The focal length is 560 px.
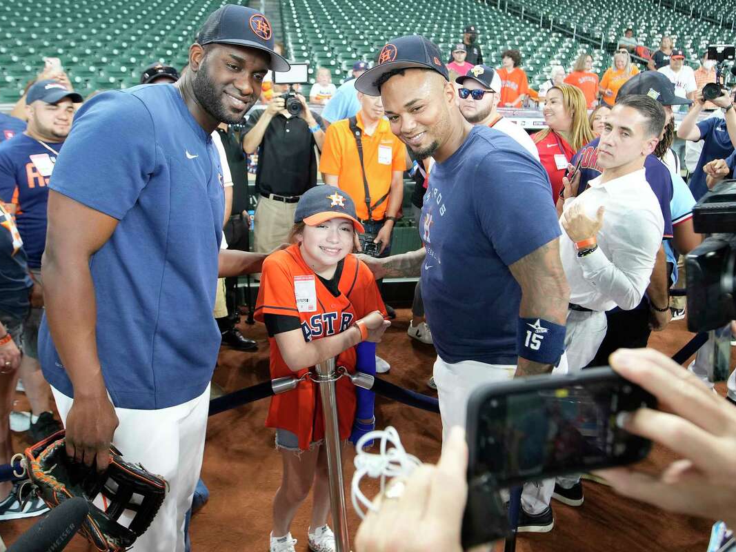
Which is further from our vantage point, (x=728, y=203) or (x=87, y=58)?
(x=87, y=58)

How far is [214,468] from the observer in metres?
3.27

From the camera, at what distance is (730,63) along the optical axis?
6.93m

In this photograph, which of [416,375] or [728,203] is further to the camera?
[416,375]

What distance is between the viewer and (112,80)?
10.9 m

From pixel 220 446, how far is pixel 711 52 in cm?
654

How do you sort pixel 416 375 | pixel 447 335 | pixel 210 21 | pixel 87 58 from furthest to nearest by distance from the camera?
pixel 87 58 > pixel 416 375 > pixel 447 335 > pixel 210 21

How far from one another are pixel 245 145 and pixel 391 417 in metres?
2.55

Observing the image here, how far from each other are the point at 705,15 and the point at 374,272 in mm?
23808

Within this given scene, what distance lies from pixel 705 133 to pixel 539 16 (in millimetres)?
15745

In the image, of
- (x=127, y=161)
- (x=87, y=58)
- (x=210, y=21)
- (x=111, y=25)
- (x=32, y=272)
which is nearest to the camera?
(x=127, y=161)

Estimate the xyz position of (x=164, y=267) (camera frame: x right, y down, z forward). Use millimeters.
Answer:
(-574, -24, 1575)

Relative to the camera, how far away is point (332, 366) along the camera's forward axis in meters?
2.18

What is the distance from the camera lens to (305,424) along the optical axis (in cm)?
231

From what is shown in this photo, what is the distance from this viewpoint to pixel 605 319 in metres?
2.71

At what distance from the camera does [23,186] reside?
327cm

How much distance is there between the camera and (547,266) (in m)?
1.62

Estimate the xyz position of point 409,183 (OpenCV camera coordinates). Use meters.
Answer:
(0.45, -1.01, 6.14)

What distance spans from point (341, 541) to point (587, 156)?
8.70 ft

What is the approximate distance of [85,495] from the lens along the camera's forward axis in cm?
157

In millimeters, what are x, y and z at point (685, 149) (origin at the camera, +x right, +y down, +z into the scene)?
(4398, -1755, 7864)

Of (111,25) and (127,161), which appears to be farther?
(111,25)

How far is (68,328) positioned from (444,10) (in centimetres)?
1950
